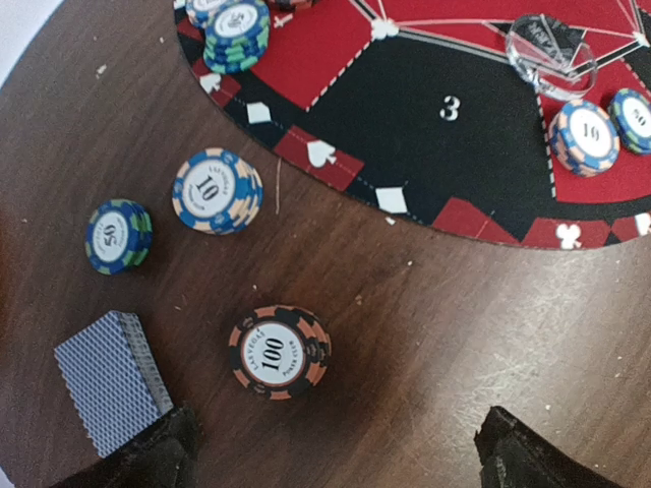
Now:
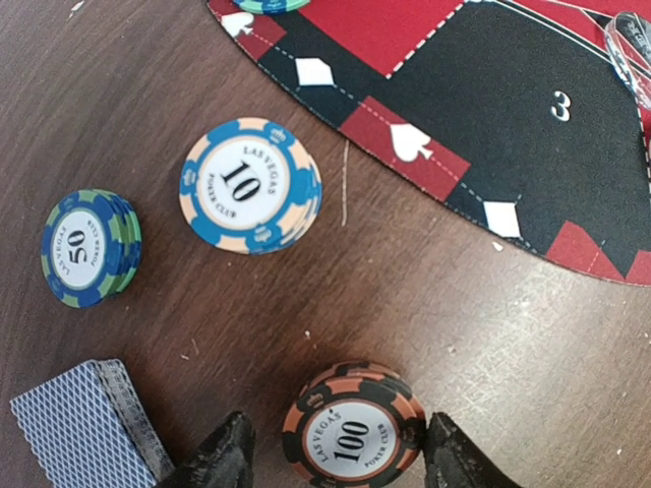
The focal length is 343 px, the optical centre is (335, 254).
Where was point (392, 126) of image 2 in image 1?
[308, 144]
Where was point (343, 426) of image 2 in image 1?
[266, 342]
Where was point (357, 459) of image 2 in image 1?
[277, 368]
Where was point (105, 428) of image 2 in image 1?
[120, 356]
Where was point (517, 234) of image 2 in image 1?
[404, 210]
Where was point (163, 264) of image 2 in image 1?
[165, 246]
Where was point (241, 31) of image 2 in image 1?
[213, 87]
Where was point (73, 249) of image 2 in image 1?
[107, 237]
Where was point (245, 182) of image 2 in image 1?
[210, 188]
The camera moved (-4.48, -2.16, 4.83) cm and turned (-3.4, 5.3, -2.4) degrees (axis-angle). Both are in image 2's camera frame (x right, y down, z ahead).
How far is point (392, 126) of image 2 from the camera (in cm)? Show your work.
Match in image 1: (308, 144)
Lens distortion: too large to triangulate
Depth by eye ≈ 11.0 cm
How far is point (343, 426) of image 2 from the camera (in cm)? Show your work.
Match in image 1: (266, 342)
Lens distortion: too large to triangulate
Depth by eye ≈ 8.8 cm
